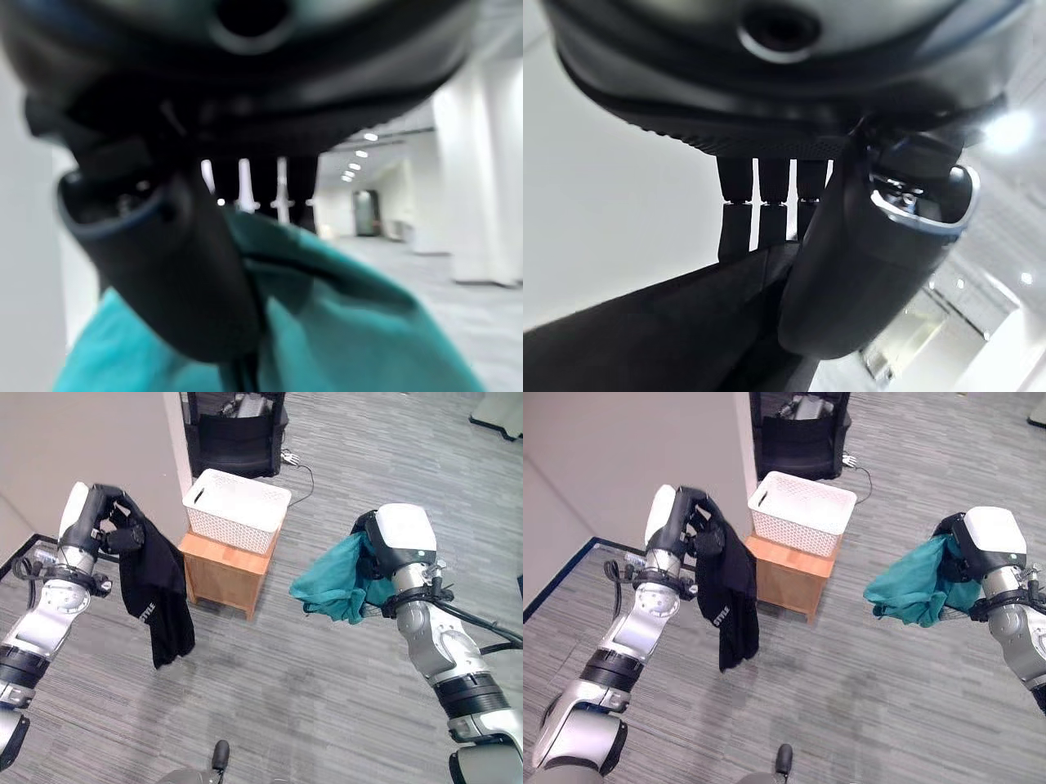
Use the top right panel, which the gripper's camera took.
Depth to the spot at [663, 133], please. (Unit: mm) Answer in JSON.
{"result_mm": 69}
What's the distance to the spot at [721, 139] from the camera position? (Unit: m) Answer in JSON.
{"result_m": 0.078}
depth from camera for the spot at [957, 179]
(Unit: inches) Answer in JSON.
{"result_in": 2.4}
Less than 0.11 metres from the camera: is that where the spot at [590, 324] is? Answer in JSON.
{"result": true}
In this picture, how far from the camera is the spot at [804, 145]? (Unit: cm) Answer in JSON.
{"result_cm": 7.8}
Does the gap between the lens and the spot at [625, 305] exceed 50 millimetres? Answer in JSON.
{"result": true}
